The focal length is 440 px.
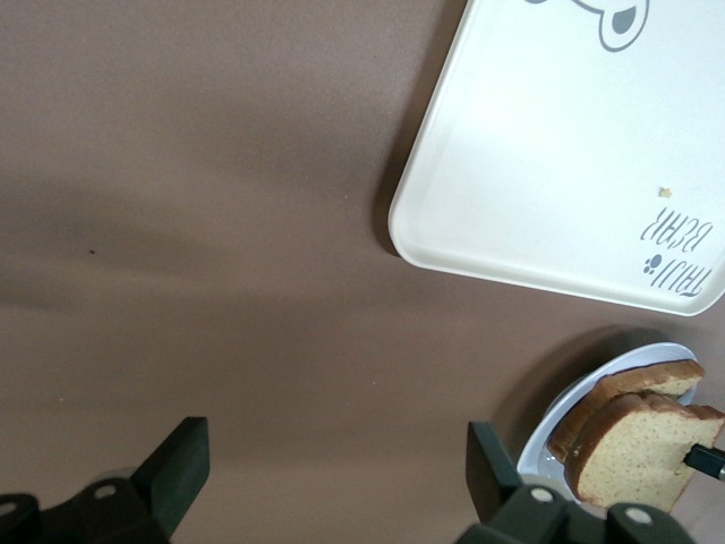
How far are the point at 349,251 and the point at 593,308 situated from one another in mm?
242

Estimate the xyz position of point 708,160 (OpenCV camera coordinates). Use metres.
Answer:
(0.266, -0.091, 0.338)

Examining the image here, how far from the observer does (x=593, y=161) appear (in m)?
0.297

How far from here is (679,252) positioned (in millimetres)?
381

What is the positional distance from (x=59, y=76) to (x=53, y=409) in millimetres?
176

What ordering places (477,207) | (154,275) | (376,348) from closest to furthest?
1. (154,275)
2. (477,207)
3. (376,348)

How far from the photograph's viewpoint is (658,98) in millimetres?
291

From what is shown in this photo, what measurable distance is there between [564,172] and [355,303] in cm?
16.5

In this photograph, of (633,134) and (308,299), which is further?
(633,134)

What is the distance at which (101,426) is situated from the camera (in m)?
0.259

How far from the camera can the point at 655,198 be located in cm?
33.8

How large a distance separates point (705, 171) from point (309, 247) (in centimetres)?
32.0

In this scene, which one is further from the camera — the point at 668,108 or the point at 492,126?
the point at 668,108

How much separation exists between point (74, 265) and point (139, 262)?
0.095 ft

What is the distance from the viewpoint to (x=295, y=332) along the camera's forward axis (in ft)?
0.912

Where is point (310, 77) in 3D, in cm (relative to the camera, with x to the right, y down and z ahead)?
(-2.7, -9.6, 21.1)

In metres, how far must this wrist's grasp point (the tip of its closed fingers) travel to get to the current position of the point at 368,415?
0.181

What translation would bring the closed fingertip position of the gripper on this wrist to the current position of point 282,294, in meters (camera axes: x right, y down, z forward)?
(-0.039, -0.052, 0.097)

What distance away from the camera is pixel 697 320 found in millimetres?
454

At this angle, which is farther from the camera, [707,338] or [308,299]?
[707,338]

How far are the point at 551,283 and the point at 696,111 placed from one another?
6.14 inches

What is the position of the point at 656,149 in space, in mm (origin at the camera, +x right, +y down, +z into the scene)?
(209, -92, 313)

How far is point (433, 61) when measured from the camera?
0.751 ft

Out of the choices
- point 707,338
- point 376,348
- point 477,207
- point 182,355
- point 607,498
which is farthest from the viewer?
point 707,338

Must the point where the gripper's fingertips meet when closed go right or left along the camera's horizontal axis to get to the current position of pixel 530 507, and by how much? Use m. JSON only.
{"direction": "right", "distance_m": 0.048}

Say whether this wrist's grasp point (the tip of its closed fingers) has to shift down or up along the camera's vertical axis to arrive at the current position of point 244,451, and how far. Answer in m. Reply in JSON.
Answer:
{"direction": "down", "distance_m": 0.061}

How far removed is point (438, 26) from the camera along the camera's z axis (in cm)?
22.1
